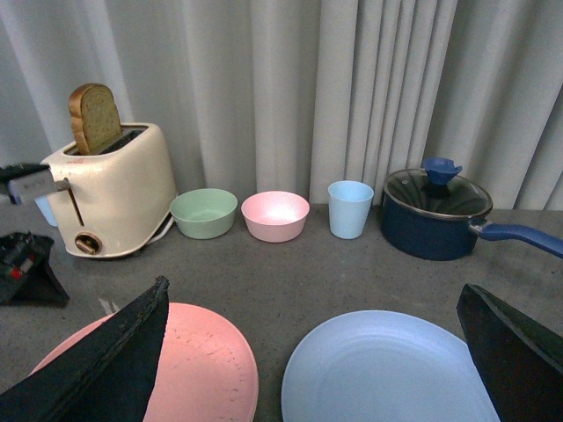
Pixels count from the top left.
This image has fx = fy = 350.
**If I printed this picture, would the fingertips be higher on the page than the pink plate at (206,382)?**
yes

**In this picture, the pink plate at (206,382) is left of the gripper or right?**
left

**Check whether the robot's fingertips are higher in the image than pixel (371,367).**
yes

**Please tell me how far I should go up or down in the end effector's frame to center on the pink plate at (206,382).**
down 0.262 m

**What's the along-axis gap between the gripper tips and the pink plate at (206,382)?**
0.150 m

